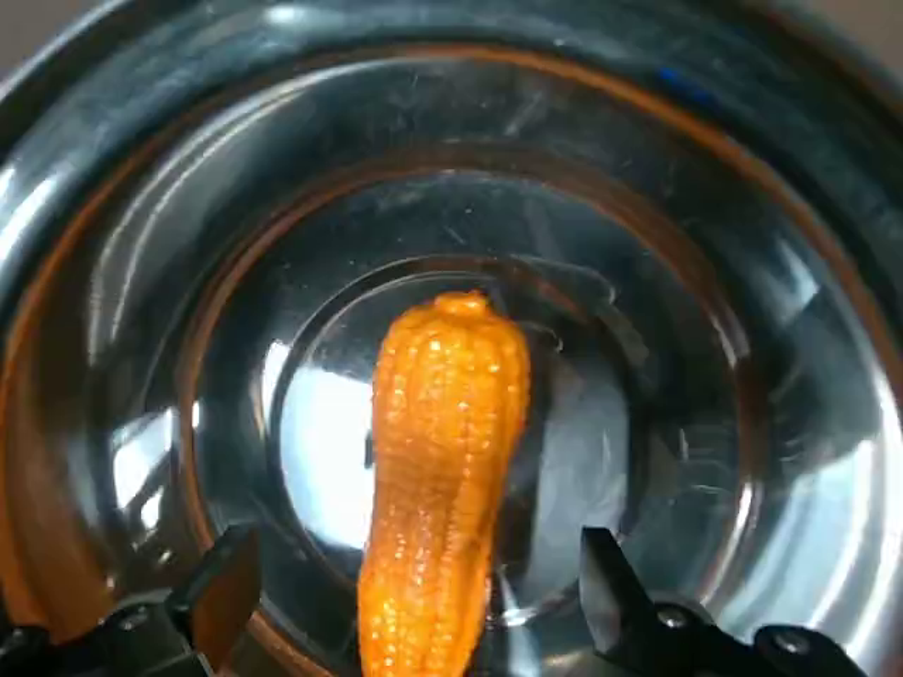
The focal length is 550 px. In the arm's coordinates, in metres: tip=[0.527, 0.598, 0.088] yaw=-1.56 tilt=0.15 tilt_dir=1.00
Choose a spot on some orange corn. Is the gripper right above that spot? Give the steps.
Orange corn: at (453, 367)
Spot straight below the gripper: (423, 532)
Offset right in the image ≈ 0.010 m
Offset up in the image ≈ 0.048 m
Image right, in the arm's axes = (cos(yaw), sin(yaw)) = (cos(-1.56), sin(-1.56)) = (0.011, -1.000)
Image up, in the arm's axes = (-sin(yaw), cos(yaw)) = (1.000, 0.011)
Move = offset right · image right + offset up · image up = 0.010 · (0.011, -1.000) + 0.048 · (1.000, 0.011) = (0.048, -0.009) m
New position = tip + move = (0.527, 0.598) + (0.048, -0.009) = (0.575, 0.589) m
Distance to move = √(0.048² + (-0.009)²) = 0.049 m
Lined up (within 0.02 m)? 0.049 ≥ 0.02, so no
